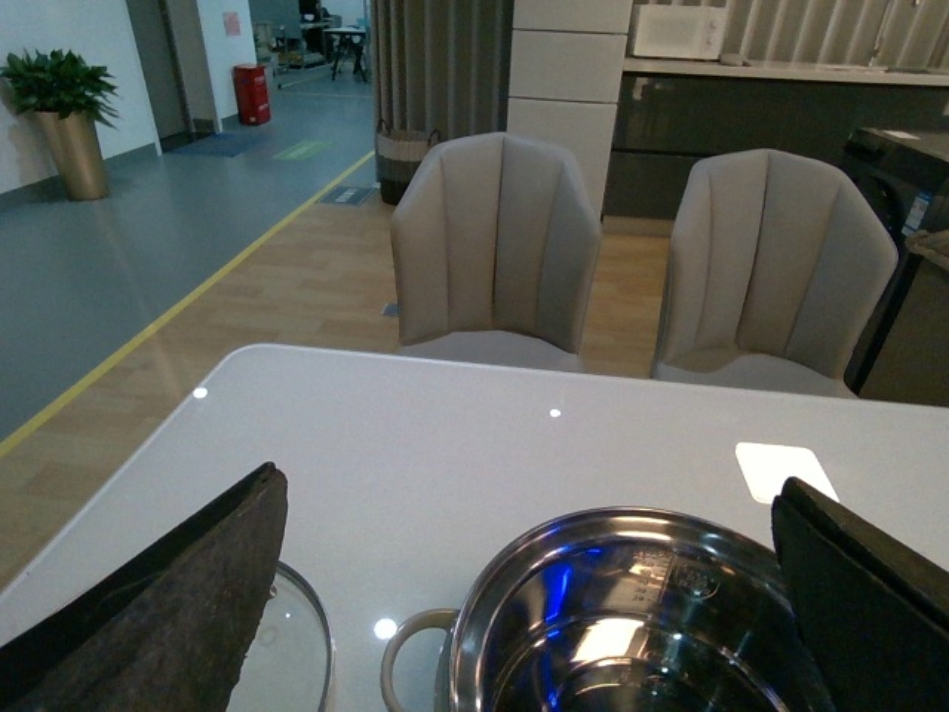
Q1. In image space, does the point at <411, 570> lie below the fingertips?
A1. Yes.

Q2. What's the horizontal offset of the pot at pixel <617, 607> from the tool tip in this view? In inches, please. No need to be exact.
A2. Probably 3 in to the right.

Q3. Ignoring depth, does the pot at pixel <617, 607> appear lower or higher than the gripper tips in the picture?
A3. The pot at pixel <617, 607> is lower in the picture.

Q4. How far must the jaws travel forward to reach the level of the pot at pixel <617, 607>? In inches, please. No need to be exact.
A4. Still 7 in.

